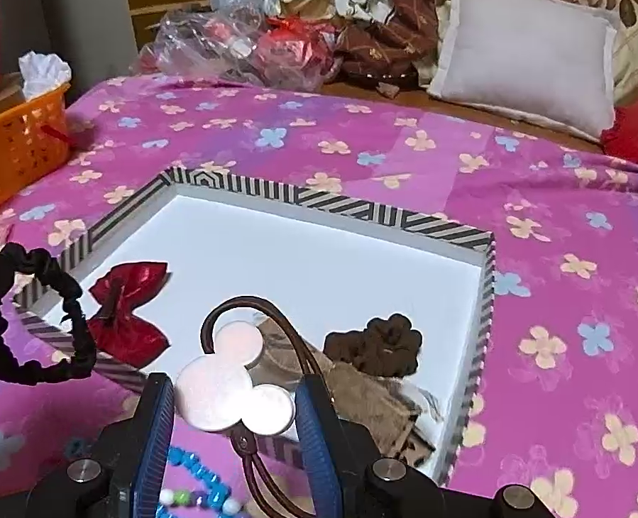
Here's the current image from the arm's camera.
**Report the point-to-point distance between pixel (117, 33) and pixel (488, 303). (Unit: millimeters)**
1536 mm

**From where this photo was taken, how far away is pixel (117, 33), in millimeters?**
Somewhere near 1292 mm.

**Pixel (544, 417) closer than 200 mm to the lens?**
no

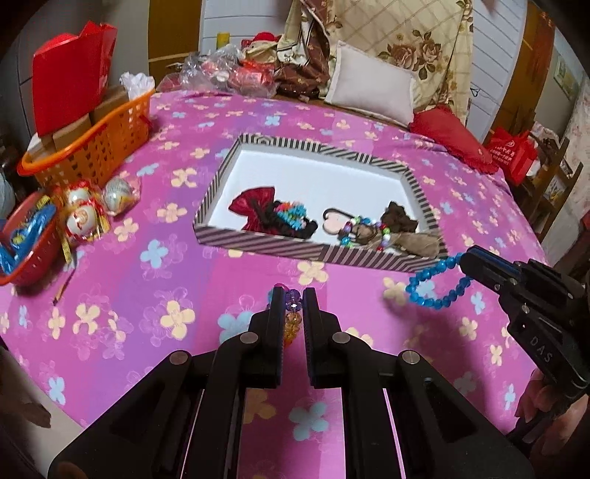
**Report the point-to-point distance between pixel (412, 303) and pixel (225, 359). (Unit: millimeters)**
253 mm

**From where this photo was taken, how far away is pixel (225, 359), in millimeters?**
Somewhere near 68 mm.

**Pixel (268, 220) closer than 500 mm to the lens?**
yes

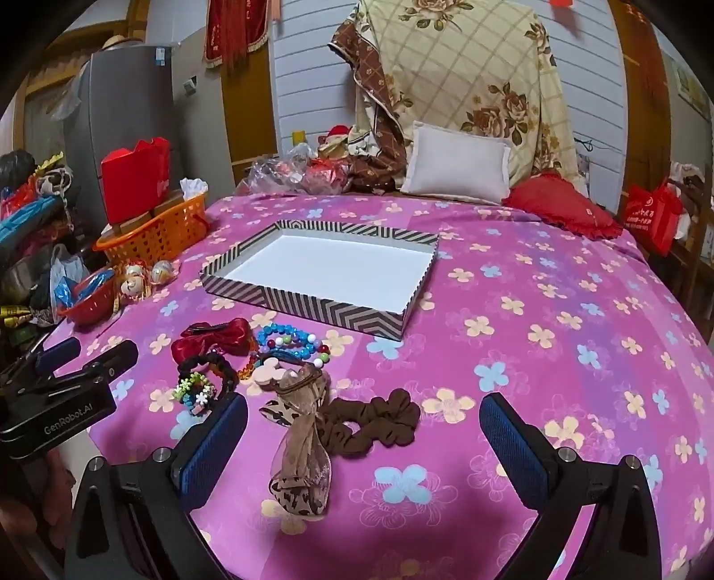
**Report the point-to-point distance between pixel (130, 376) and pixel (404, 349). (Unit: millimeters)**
347 mm

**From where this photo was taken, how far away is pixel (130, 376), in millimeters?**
Somewhere near 258 mm.

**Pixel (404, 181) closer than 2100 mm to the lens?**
yes

